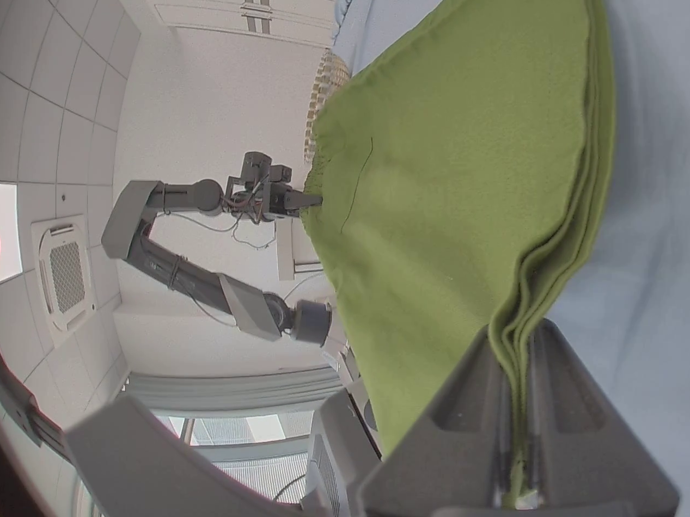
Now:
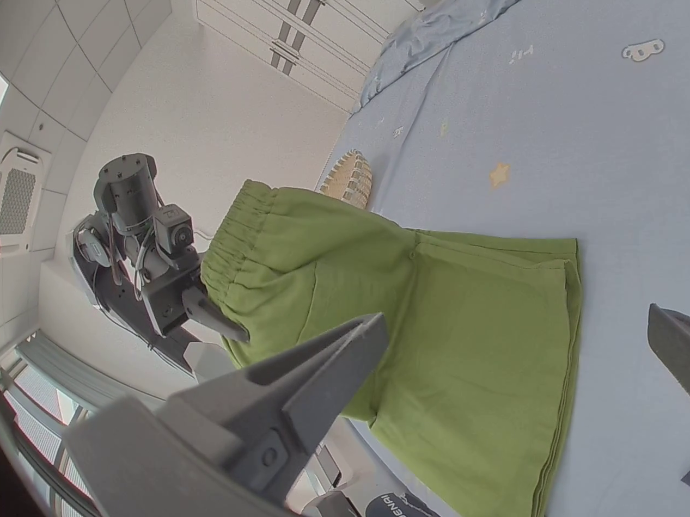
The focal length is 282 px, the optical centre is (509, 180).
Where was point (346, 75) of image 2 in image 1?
[322, 10]
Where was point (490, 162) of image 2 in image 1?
out of view
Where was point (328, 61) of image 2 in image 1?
[300, 3]
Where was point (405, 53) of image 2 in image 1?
out of view
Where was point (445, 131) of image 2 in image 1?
out of view
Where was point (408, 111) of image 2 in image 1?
out of view
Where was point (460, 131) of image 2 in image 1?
out of view
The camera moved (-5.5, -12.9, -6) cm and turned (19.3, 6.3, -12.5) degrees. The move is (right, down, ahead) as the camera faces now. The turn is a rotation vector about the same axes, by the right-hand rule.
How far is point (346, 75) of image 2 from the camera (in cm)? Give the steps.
Match in image 1: (322, 10)
Lens distortion: too large to triangulate
Estimated depth ~ 187.0 cm
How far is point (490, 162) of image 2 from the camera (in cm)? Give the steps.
Match in image 1: out of view, so can't triangulate
Estimated depth ~ 39.3 cm
